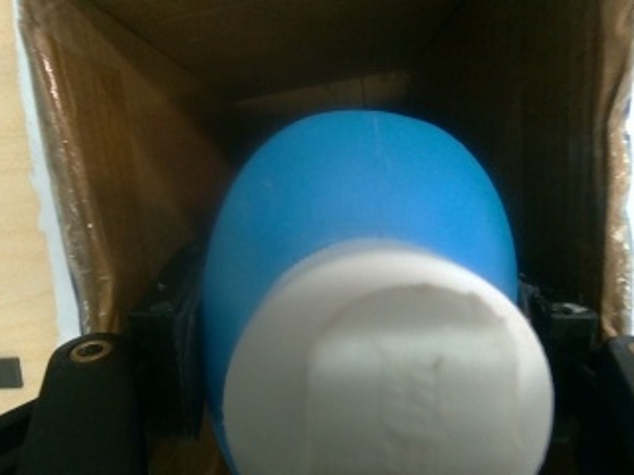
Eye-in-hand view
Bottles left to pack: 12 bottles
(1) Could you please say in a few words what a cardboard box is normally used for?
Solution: Storing or carrying things
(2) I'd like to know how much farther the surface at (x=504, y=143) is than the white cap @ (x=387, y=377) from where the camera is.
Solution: Estimated 45 millimeters.
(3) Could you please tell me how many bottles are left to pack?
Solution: 12 bottles
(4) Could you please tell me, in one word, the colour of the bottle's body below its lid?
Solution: Blue
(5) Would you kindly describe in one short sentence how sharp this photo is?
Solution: The photo is rather blurry, with soft detail on the object nearest the camera.
